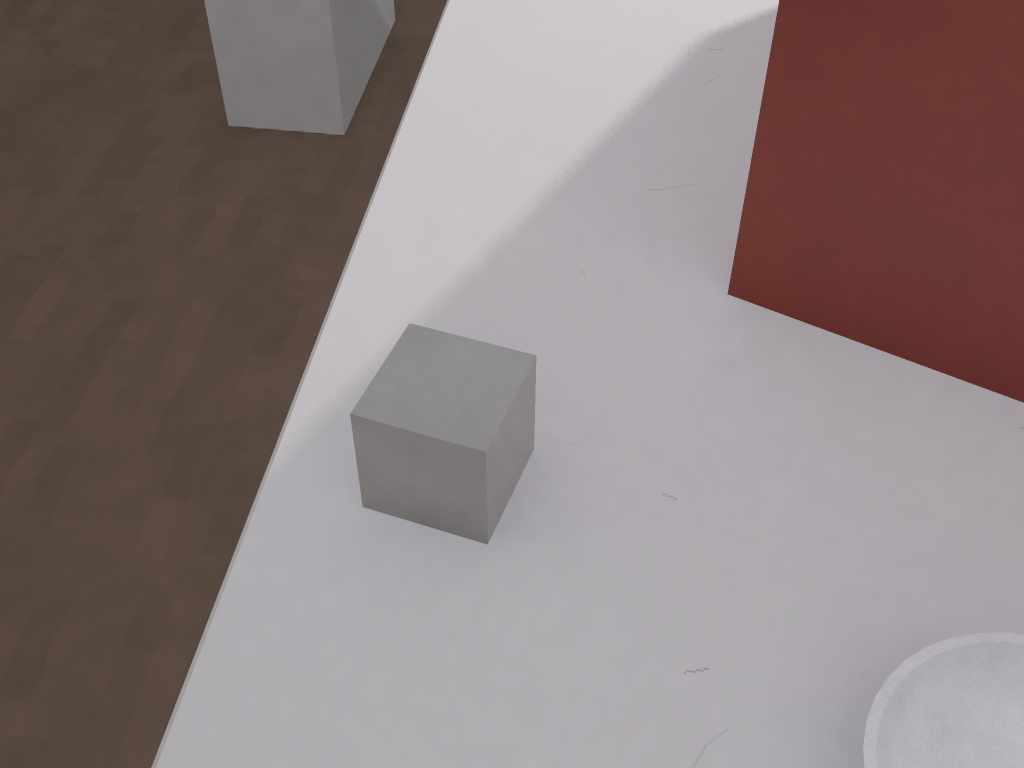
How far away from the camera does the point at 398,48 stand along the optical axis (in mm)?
2193

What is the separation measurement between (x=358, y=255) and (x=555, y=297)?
0.081m

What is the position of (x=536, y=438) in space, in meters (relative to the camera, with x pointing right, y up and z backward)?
(0.008, -0.018, -0.386)

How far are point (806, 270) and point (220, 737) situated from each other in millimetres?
250

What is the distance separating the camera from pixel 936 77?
34.5 centimetres

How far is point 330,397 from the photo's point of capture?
399 millimetres

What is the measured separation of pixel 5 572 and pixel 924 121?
1240 mm

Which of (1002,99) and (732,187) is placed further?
(732,187)

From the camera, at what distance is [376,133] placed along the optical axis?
78.14 inches

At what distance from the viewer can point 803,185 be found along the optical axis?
0.392 meters

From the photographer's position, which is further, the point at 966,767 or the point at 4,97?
the point at 4,97

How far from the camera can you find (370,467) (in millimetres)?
349

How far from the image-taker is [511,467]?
1.176 feet

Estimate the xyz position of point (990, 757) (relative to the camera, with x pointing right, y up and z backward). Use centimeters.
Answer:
(12.4, -9.7, -30.1)

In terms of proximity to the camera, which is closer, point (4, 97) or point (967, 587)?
point (967, 587)

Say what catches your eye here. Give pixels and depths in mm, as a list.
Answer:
- cube (445,431): 330 mm

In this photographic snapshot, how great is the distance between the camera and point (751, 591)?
1.123ft

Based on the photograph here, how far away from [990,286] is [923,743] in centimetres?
15.5
